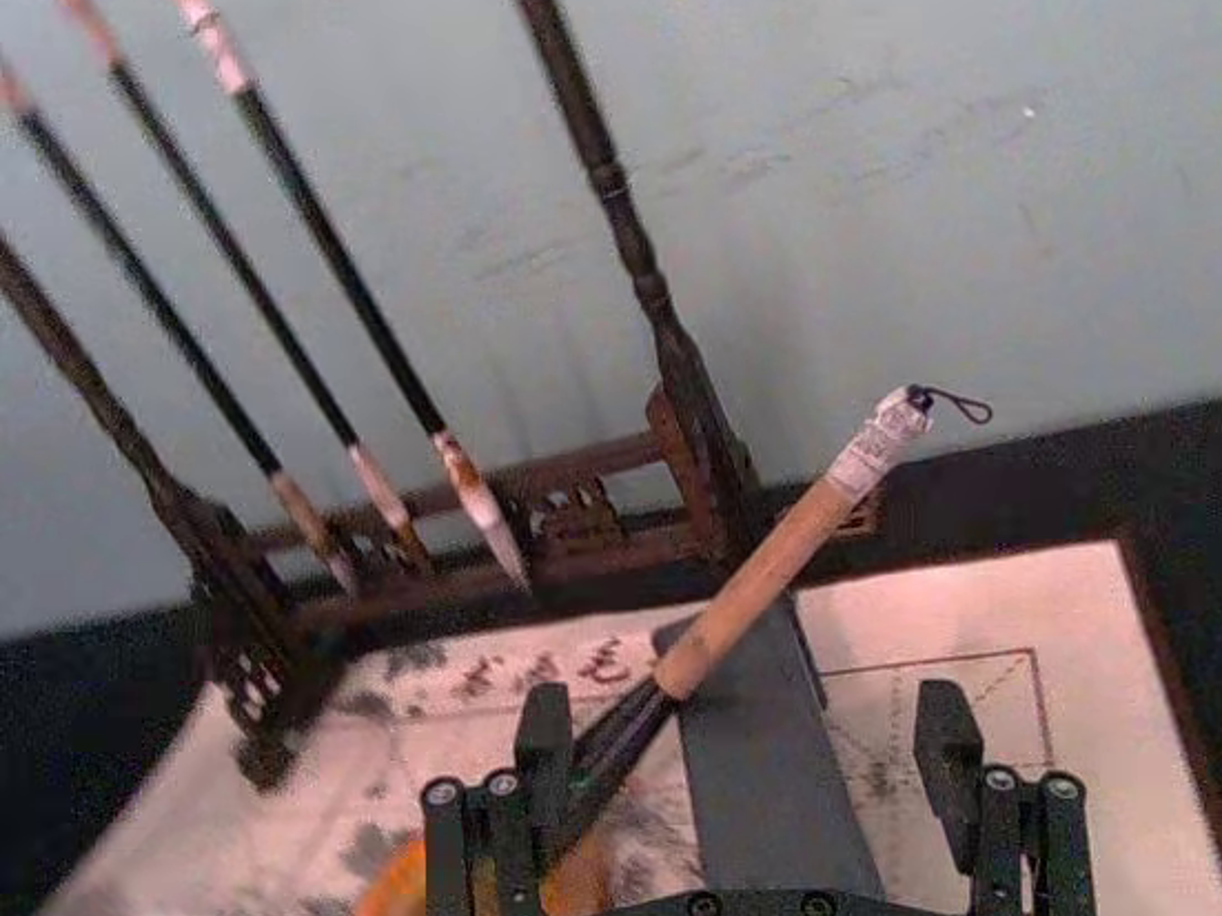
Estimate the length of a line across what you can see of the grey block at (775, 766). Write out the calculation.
Actual span ≈ 4.1 cm
Opposite edges: (690, 793), (830, 749)
Apparent span = √((830 - 690)² + (793 - 749)²) = 147 px
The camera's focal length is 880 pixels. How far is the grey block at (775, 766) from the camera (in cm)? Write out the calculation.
Depth = focal length × actual span / apparent span = 880 × 4.1 / 147 = 24.5 cm
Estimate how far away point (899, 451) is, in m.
0.243
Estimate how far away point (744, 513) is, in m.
0.347
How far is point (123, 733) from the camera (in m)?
0.513
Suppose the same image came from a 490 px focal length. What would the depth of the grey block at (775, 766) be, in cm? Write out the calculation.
Depth = focal length × actual span / apparent span = 490 × 4.1 / 147 = 13.7 cm
